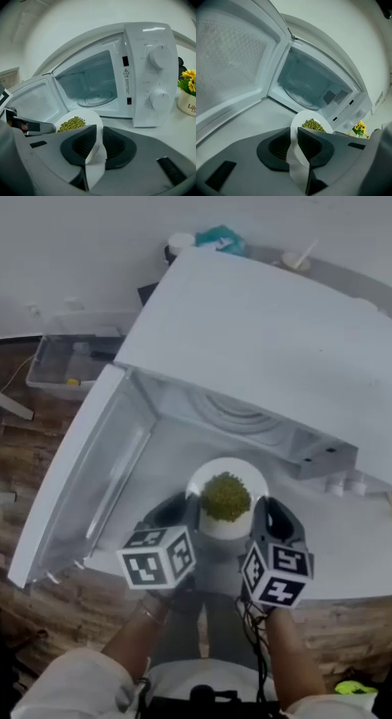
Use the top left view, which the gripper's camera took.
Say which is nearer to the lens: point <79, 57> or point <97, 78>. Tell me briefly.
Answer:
That would be point <79, 57>.
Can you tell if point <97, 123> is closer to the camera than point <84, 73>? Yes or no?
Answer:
Yes.
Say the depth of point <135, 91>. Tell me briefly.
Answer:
10.9 centimeters.
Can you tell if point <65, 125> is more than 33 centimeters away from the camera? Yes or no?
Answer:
No.
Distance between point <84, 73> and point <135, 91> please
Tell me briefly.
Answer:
~42.8 centimeters
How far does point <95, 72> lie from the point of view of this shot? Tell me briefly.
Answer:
Depth: 41.0 centimeters.
